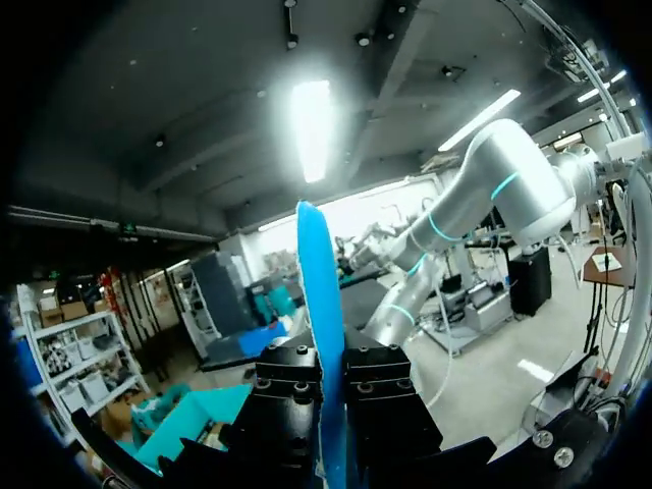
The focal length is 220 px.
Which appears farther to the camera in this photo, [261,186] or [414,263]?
[261,186]

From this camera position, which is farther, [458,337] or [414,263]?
[458,337]

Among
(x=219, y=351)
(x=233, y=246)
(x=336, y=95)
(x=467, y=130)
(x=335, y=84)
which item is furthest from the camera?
(x=233, y=246)

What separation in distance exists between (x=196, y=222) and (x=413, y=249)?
478.1cm

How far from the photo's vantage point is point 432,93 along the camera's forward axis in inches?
80.49

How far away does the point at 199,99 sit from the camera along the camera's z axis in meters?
1.512

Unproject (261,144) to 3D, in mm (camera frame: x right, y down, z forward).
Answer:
(-1092, -1639, 2904)

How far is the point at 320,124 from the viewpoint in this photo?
6.514 feet

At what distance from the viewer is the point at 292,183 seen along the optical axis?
482.6cm

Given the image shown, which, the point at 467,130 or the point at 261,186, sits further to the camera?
the point at 261,186

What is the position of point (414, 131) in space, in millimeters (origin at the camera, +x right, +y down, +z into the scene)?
(1514, -2195, 3347)

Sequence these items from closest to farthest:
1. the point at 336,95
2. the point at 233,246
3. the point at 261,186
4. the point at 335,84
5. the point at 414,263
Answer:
1. the point at 414,263
2. the point at 335,84
3. the point at 336,95
4. the point at 261,186
5. the point at 233,246

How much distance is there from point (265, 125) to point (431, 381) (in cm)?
314.6

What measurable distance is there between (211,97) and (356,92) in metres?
1.675

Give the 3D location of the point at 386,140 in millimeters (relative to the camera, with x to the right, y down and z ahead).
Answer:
(1018, -2070, 3573)

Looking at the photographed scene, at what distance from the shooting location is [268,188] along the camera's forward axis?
4638 mm

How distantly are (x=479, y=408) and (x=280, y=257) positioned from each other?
4.866 meters

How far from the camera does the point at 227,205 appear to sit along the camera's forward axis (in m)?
4.845

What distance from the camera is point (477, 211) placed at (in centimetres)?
27.2

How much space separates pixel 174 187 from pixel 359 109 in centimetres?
344.6

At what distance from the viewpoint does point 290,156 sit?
3541mm

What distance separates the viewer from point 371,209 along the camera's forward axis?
475.1cm

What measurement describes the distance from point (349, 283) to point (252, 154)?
99.86 inches
